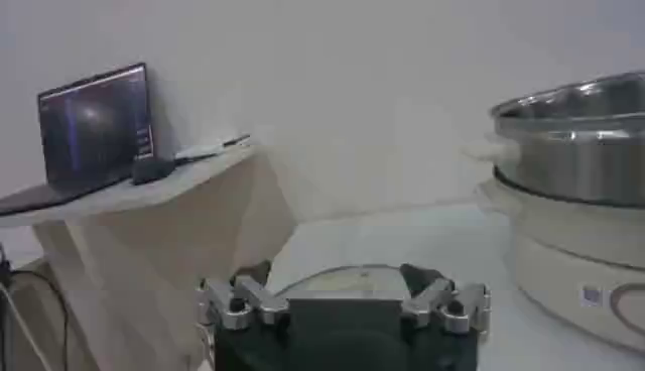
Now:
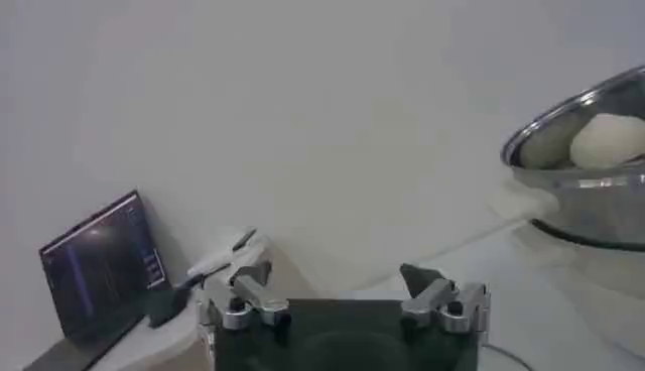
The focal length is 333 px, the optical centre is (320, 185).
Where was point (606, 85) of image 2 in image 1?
[610, 79]
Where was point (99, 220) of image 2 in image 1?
[102, 81]
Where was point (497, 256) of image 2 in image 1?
[458, 218]
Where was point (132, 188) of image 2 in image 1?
[139, 59]
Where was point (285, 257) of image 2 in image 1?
[269, 169]
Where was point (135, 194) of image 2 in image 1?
[142, 66]
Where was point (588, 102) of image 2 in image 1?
[588, 91]
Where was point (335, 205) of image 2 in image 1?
[329, 133]
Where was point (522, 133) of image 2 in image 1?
[517, 102]
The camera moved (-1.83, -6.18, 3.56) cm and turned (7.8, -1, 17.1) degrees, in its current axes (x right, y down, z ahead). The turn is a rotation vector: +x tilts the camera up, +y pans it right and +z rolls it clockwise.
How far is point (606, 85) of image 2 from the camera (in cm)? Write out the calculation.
Same point in image 1: (610, 79)
Lens distortion: small
With the camera's turn undone = (610, 79) rotated by (-7.8, 1, -17.1) degrees = (569, 48)
Shift in x = 569 − 606 = -37 px
Pixels from centre = 569 − 320 = 249 px
Depth = (focal length × move right − pixels from centre × move ahead) ÷ shift = (333 × (-1.83) − 249 × 3.56) ÷ (-37) = (-609.39 − 886.44) ÷ (-37) = -1495.83 ÷ (-37) = 40.4 cm
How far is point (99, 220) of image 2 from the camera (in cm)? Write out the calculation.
Same point in image 1: (102, 81)
Lens distortion: small
With the camera's turn undone = (102, 81) rotated by (-7.8, 1, -17.1) degrees = (101, 194)
Shift in y = 194 − 220 = -26 px
Pixels from centre = 194 − 185 = 9 px
Depth = (focal length × move down − pixels from centre × move ahead) ÷ shift = (333 × (-6.18) − 9 × 3.56) ÷ (-26) = (-2057.94 − 32.04) ÷ (-26) = -2089.98 ÷ (-26) = 80.4 cm
